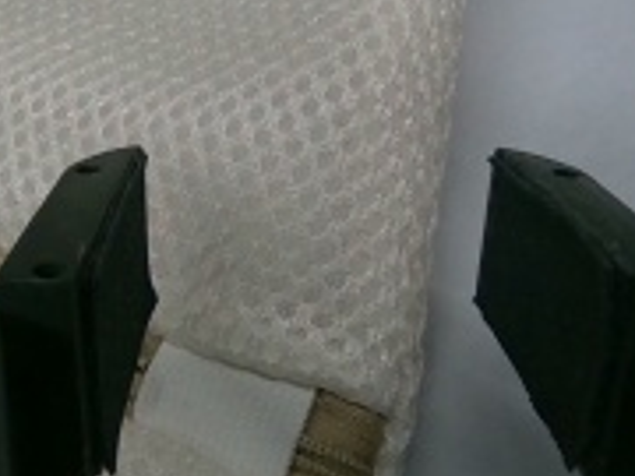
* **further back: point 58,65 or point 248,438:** Point 58,65.
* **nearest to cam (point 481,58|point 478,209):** Point 478,209.
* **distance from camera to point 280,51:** 0.121 meters.
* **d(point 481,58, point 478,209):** 0.040 meters.
